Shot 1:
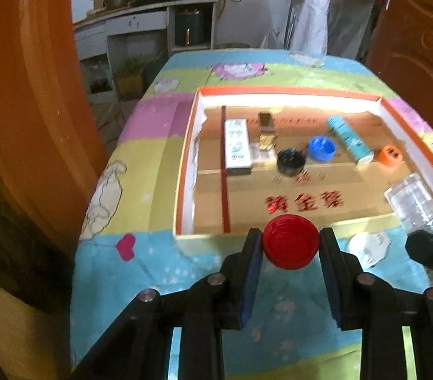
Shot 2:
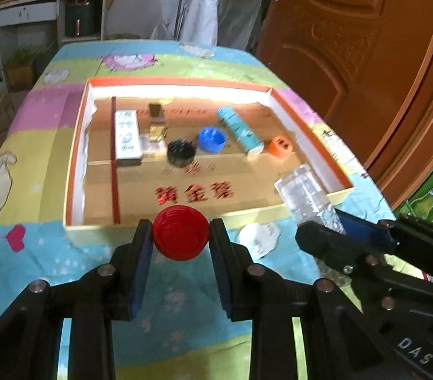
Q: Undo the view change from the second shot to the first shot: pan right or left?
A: Right.
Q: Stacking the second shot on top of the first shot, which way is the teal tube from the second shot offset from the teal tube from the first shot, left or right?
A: Left.
